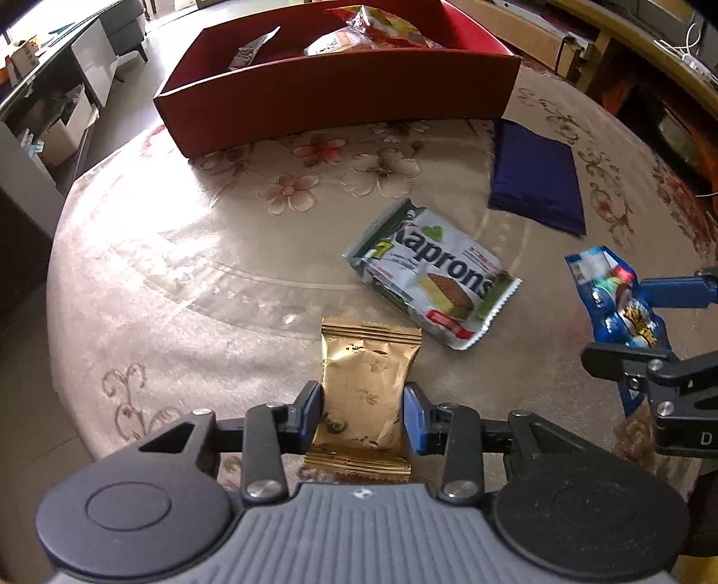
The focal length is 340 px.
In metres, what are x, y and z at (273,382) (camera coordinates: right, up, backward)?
(-0.046, -0.037, -0.169)

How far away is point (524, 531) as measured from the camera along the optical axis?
4.4 cm

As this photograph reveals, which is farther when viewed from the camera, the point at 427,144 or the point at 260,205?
the point at 427,144

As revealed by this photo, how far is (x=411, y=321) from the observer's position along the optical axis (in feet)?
0.592

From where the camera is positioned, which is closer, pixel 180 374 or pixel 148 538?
pixel 148 538

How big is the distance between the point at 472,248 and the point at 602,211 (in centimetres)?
14.6

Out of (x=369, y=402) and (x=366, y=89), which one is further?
(x=366, y=89)

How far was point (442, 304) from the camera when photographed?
0.542ft

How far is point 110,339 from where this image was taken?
0.581 feet

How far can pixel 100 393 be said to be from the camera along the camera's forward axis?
6.45 inches

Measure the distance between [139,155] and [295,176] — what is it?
6.94 inches

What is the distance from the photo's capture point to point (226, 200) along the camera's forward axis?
0.705 feet

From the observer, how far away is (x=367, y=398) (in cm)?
14.5

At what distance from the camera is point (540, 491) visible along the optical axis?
0.054m

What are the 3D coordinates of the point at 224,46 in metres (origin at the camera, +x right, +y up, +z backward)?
(-0.157, 0.302, -0.267)

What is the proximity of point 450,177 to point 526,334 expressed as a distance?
121 millimetres

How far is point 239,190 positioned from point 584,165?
0.291 metres
